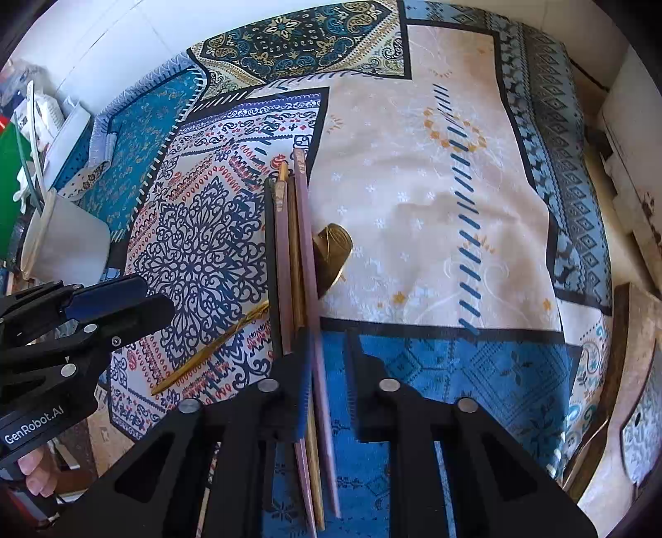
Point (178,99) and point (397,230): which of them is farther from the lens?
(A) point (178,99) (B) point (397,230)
(A)
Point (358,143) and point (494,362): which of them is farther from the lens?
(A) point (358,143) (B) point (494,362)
(A)
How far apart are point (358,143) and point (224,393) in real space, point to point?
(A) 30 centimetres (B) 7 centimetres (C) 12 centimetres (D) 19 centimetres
(D)
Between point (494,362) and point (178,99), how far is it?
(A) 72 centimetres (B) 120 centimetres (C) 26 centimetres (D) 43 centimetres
(D)
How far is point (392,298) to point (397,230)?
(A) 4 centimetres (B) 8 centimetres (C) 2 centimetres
(A)
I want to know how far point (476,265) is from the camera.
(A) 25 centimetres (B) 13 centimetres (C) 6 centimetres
(B)
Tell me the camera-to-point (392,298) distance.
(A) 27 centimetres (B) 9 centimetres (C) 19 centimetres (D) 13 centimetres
(D)
